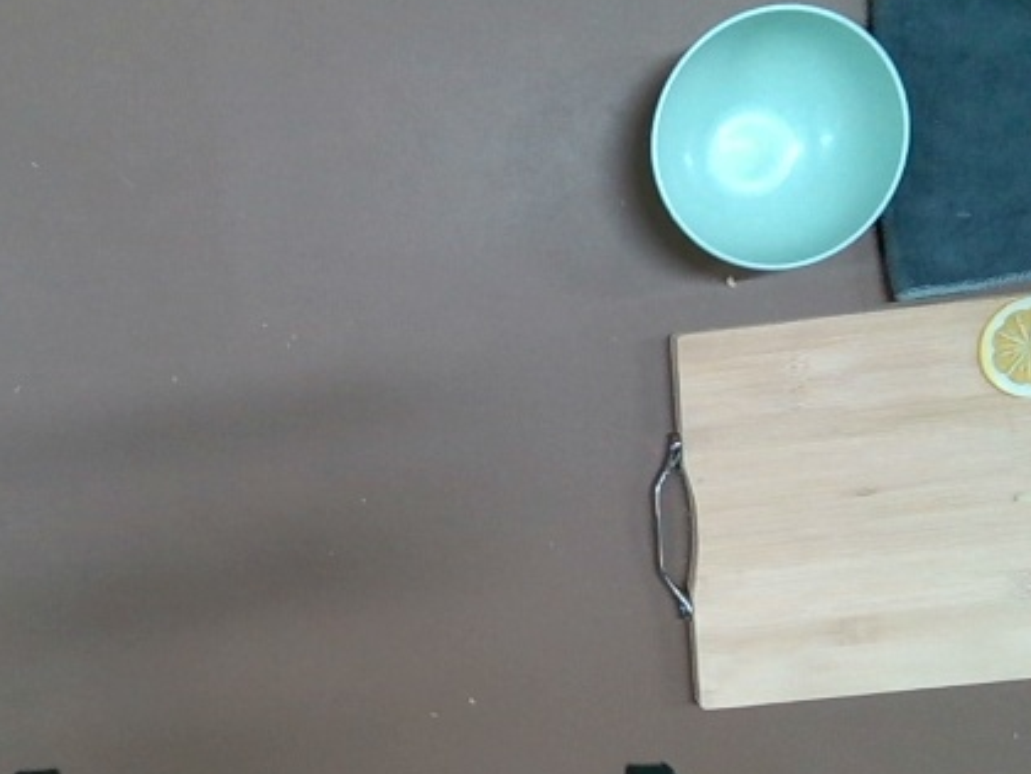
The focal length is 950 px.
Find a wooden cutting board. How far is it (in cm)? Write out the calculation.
Pixel: (892, 512)
Endpoints: (922, 306), (956, 683)
Size in the image = sqrt((956 - 922)^2 + (683 - 306)^2) = 379 px
Actual size ≈ 23.5 cm
Distance from the camera = focal length * actual size / size in the image = 950 * 23.5 / 379 = 58.9 cm
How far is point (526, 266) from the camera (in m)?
0.56
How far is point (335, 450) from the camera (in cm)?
58.2
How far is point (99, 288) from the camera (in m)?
0.57
